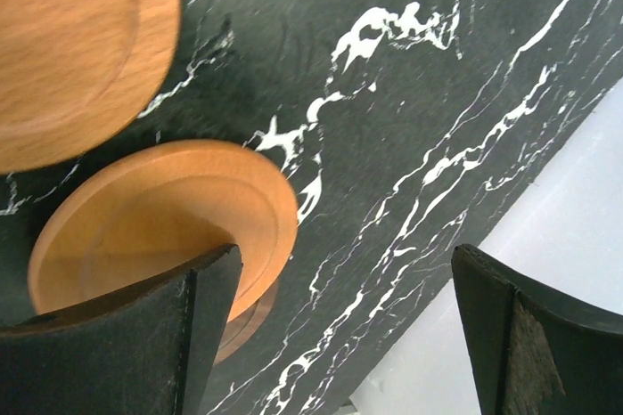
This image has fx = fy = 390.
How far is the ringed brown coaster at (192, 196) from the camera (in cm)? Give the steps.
Actual span ≈ 8.6 cm
Edge pixels: (46, 224), (296, 233)
Apparent span = √((296 - 46)² + (233 - 224)²) = 250 px
Distance from the camera = focal length · actual span / apparent span = 390 · 8.6 / 250 = 13.4 cm
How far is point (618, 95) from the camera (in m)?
0.345
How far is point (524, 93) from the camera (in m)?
0.244
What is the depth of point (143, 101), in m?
0.106
